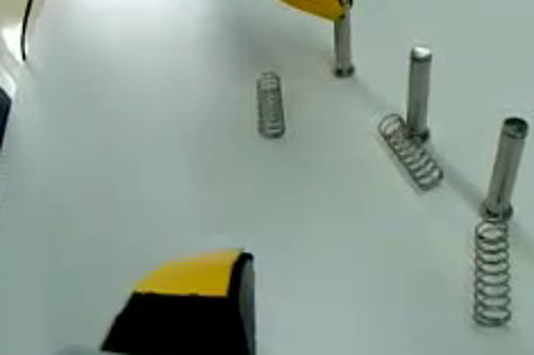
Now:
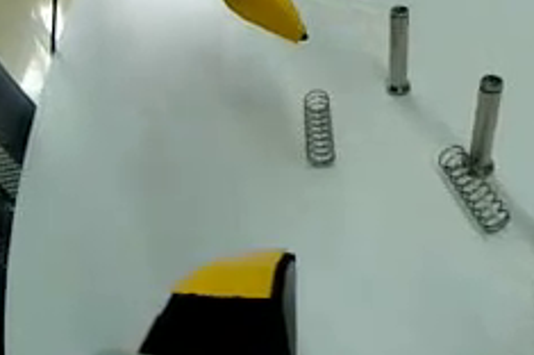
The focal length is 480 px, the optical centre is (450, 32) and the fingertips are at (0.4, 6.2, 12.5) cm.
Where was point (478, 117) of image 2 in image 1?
[411, 86]
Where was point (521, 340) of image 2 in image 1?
[454, 281]
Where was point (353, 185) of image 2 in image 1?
[303, 154]
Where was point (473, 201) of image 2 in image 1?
[410, 163]
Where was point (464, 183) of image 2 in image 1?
[402, 148]
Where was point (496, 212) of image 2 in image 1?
[430, 171]
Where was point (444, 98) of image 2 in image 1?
[384, 78]
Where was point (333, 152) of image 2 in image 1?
[284, 126]
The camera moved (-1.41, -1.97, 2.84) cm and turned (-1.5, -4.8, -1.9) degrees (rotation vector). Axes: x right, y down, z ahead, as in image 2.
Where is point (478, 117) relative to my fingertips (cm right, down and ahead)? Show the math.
Same point in image 1: (411, 86)
Lens distortion: small
Without the rotation = (411, 86) rotated by (1.5, 4.8, 1.9) degrees = (450, 72)
Disparity in y = 72 − 117 = -45 px
Pixels from centre = 72 − 32 = 40 px
Depth = (focal length × move down − pixels from centre × move ahead) ÷ disparity = (480 × (-1.97) − 40 × 2.84) ÷ (-45) = (-945.6 − 113.6) ÷ (-45) = -1059.2 ÷ (-45) = 23.5 cm
Right of the camera = (x − centre x) × depth ÷ focal length = (478 − 450) × 23.5 ÷ 480 = 1.4 cm
Down from the camera = (y − centre y) × depth ÷ focal length = (117 − 32) × 23.5 ÷ 480 = 4.2 cm
From the fingertips = (right, down, depth) − fingertips = (1.4, 4.2, 23.5) − (0.4, 6.2, 12.5) = (1.0, -2.0, 11.0) cm
If I closed now, would that point be between the fingertips? no
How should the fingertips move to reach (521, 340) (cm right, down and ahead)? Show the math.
Same point in image 1: (454, 281)
Lens distortion: too large to triangulate
Depth by eye ≈ 16.4 cm
Right of the camera ≈ 2.9 cm
Down from the camera ≈ 12.4 cm
From the fingertips = (right, down, depth) − fingertips = (2.9, 12.4, 16.4) − (0.4, 6.2, 12.5) = (2.5, 6.2, 3.9) cm
If I closed now, would that point be between the fingertips? no
